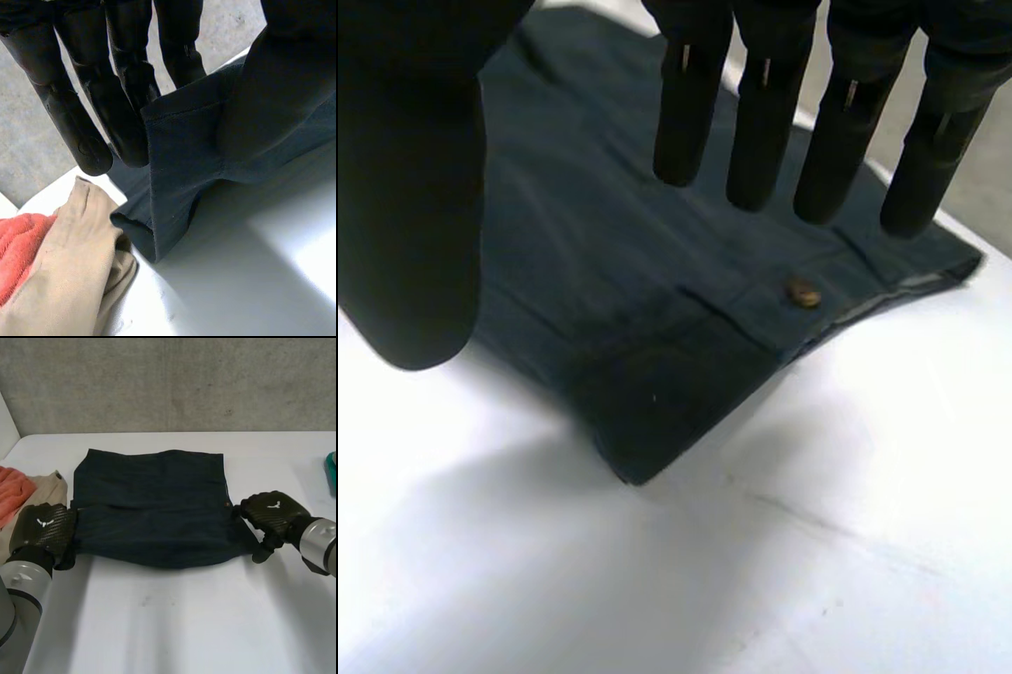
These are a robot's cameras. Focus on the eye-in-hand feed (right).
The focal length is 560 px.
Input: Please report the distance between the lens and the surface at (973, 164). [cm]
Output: 58.3 centimeters, roughly.
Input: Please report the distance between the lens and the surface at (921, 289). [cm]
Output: 44.4 centimeters, roughly.
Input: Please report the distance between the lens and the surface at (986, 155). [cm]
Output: 57.2 centimeters, roughly.
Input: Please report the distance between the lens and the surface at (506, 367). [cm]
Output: 27.4 centimeters, roughly.
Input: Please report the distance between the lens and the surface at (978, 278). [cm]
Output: 48.1 centimeters, roughly.
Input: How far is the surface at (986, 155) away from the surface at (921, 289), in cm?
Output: Close to 23.8 centimeters.
